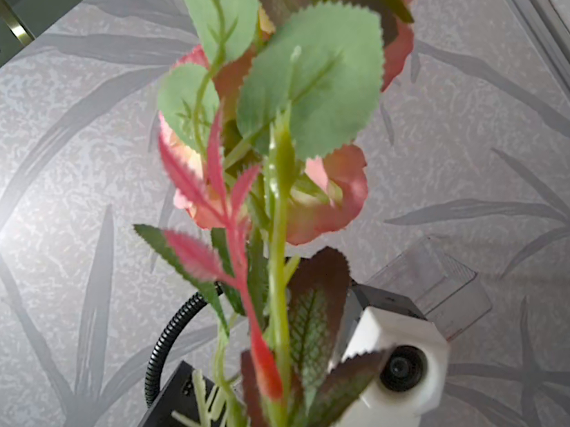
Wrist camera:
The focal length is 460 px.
Could you estimate how far pixel 565,7 is from the camera? Maybe 638 mm.
Give me the range from the camera to pixel 77,425. Its depth is about 678 mm.
Find the distance between pixel 531,156 and the camera. It's roughly 708 mm from the lens.
Estimate the distance that separates pixel 565,7 and pixel 77,425. ~879 mm
Let me know whether pixel 440,58 is farther from the camera than 300 mm. Reply YES or NO. YES
How far from the camera would you say pixel 115,209 is? The camera is 648 mm from pixel 115,209.
